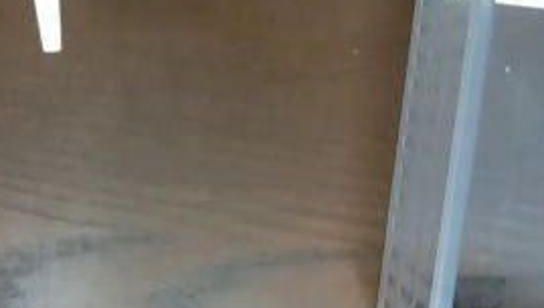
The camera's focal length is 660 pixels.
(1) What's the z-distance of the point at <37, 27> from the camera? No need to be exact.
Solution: 0.30 metres
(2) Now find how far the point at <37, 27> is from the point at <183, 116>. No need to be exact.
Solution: 0.08 metres
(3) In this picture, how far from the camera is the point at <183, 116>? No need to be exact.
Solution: 0.31 metres
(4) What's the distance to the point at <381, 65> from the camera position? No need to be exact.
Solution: 0.33 metres
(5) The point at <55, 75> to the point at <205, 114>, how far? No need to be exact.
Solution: 0.07 metres
